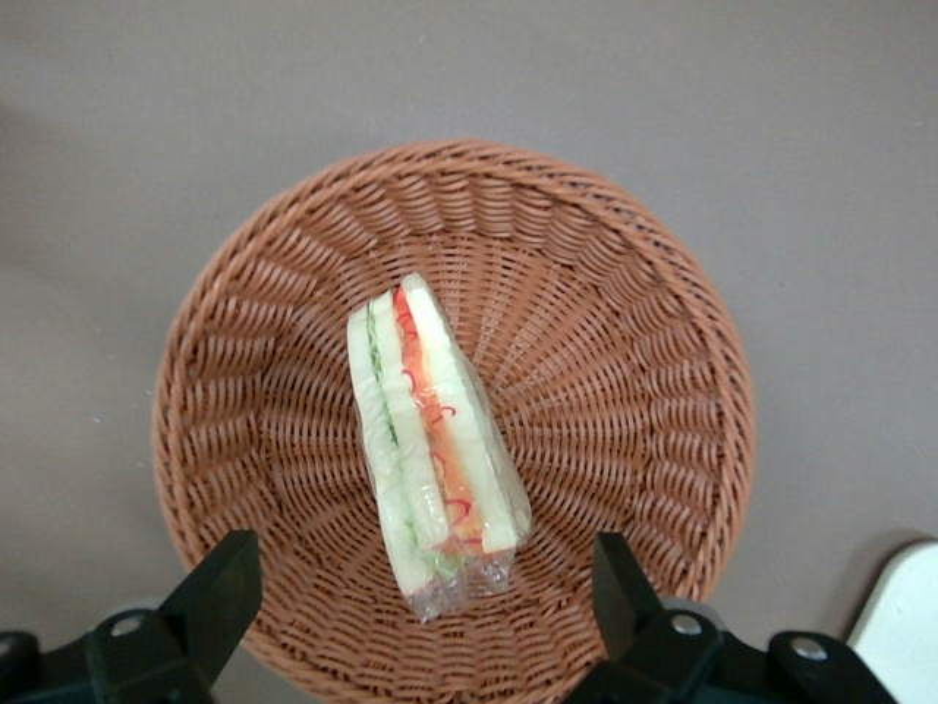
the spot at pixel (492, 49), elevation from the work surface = 0 mm
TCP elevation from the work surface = 166 mm
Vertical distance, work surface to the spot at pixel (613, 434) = 16 mm
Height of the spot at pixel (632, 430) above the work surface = 15 mm
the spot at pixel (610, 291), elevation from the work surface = 19 mm
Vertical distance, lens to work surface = 323 mm
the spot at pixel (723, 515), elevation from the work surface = 61 mm
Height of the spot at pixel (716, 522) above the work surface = 61 mm
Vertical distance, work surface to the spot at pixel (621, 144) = 0 mm
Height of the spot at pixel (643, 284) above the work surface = 43 mm
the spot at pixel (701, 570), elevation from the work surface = 60 mm
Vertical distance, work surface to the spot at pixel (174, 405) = 56 mm
